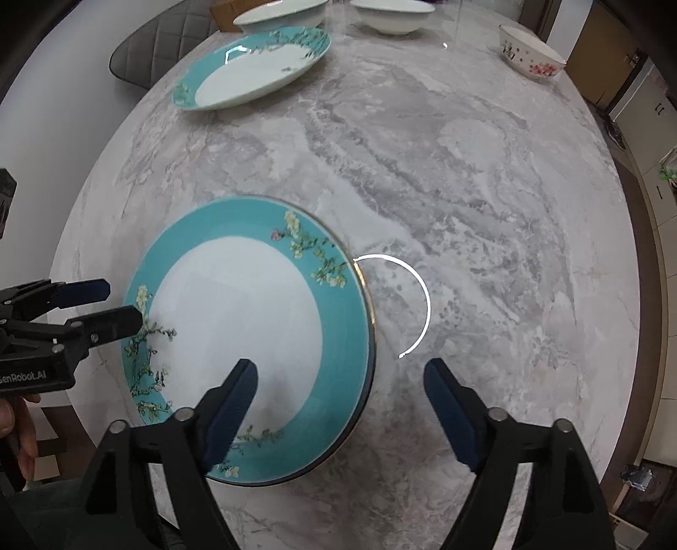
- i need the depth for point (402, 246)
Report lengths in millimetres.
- approx. 173 mm
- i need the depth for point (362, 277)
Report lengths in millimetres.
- approx. 155 mm
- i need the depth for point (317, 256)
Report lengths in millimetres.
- approx. 164 mm
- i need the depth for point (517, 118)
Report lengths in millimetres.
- approx. 191 mm
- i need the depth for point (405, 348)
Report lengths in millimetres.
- approx. 160 mm
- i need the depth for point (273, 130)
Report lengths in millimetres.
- approx. 209 mm
